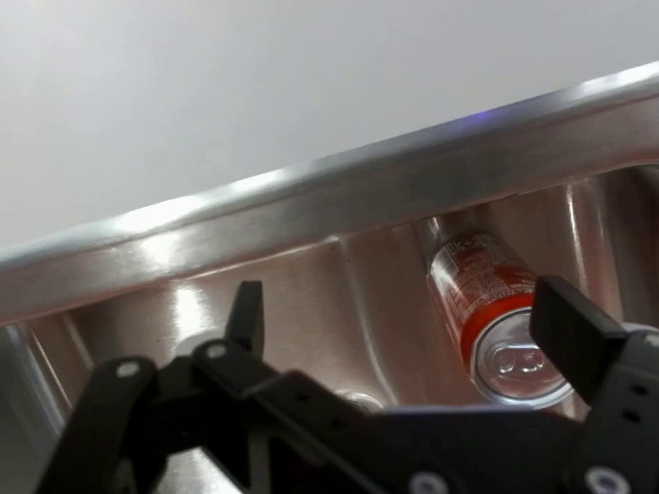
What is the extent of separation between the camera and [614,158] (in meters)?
0.20

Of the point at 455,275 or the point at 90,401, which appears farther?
the point at 455,275

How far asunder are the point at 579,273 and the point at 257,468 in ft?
0.88

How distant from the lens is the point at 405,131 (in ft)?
0.65

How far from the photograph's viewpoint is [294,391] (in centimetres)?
9.4

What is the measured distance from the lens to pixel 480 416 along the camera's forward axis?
9.8cm

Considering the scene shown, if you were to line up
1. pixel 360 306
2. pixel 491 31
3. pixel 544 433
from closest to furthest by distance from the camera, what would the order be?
pixel 544 433 < pixel 491 31 < pixel 360 306

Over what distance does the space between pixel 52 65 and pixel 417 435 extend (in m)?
0.19

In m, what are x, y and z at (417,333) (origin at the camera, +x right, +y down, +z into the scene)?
(0.058, 0.058, 0.339)

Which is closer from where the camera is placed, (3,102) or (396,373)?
(3,102)

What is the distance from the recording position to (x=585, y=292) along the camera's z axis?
0.31 metres

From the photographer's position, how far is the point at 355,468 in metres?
0.07

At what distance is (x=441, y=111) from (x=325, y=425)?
0.14 metres

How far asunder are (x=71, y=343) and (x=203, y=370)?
0.27 m

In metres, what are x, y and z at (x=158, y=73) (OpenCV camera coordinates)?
(-0.067, -0.068, 0.194)

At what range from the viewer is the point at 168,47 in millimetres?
191

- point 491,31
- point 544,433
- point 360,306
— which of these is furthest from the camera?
point 360,306

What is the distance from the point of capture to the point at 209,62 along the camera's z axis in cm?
19.3

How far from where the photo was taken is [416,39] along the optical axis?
0.618ft

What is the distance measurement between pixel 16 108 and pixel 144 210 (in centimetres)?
6.5

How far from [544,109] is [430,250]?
0.14 meters

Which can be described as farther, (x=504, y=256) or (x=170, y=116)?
(x=504, y=256)

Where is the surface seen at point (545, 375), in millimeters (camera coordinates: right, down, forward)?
(100, 60, 240)
